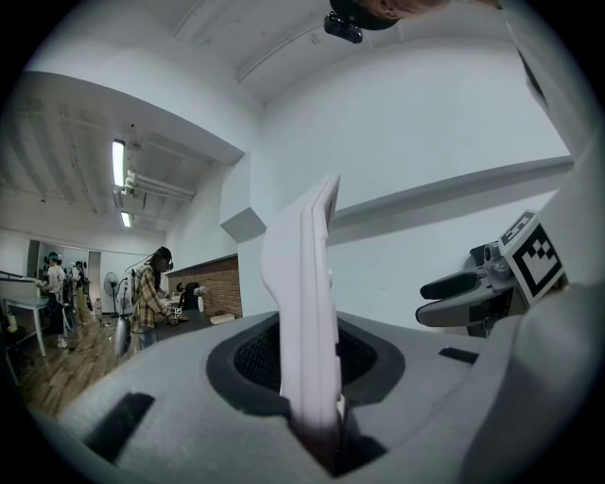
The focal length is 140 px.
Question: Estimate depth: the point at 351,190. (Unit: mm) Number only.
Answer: 684

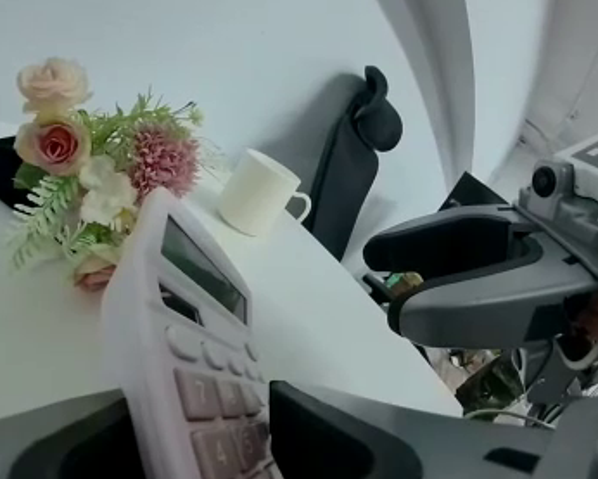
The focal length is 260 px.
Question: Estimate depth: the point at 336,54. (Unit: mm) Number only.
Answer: 609

